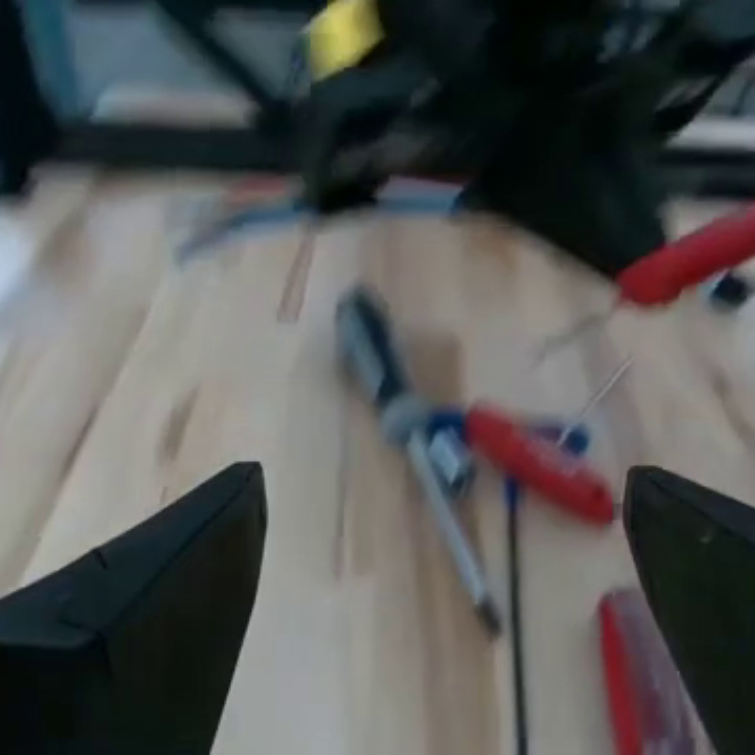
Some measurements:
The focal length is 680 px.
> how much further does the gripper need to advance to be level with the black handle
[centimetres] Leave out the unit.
22.1
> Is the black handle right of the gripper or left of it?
left
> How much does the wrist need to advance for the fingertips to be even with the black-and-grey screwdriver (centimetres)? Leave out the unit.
17.6
